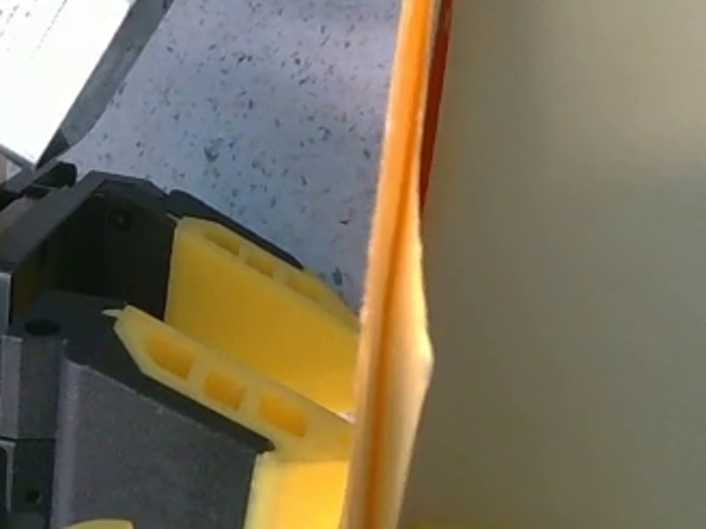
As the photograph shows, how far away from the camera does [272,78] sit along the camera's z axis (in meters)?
0.272

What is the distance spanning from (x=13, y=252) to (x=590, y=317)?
10.6 cm

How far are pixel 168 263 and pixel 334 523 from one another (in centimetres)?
7.5

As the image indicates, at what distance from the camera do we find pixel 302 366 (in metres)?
0.204

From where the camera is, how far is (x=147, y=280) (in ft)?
0.651

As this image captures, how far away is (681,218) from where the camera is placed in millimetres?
96

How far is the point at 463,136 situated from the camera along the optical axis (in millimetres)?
99

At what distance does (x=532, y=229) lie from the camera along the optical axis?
9.7 cm

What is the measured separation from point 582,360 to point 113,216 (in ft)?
0.424

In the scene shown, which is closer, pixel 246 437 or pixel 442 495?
pixel 442 495

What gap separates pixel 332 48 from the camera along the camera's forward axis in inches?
10.22

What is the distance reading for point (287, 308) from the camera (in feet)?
0.656

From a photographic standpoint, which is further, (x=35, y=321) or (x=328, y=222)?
(x=328, y=222)

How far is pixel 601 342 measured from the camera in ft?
0.313

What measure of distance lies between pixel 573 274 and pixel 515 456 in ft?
0.069

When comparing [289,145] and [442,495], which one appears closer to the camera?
[442,495]

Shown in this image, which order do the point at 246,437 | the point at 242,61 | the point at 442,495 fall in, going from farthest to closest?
the point at 242,61, the point at 246,437, the point at 442,495

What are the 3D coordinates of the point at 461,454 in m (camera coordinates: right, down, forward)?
(0.012, 0.021, 0.095)

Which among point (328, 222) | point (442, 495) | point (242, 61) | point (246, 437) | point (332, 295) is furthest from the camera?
point (242, 61)

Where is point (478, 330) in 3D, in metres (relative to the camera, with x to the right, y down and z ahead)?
(0.014, 0.007, 0.097)

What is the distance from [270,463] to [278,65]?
6.56 inches

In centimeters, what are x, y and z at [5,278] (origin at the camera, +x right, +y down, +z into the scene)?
(-6.2, 0.3, 14.5)
